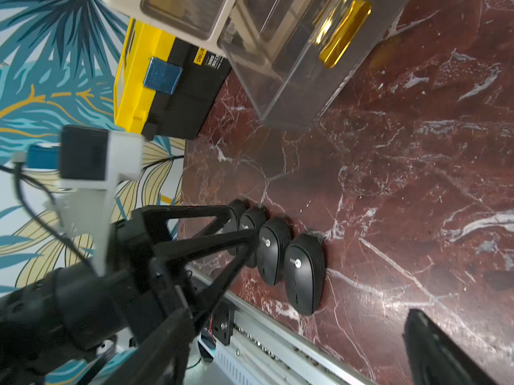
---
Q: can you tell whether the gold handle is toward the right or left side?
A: Right
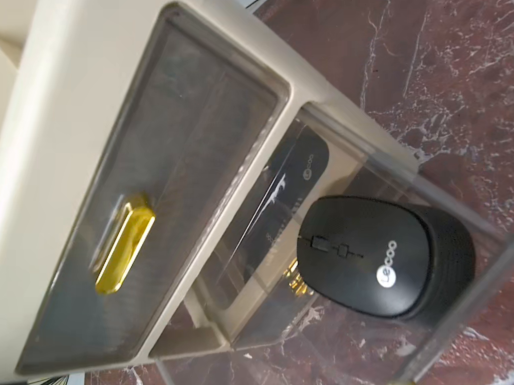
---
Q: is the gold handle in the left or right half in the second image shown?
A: Left
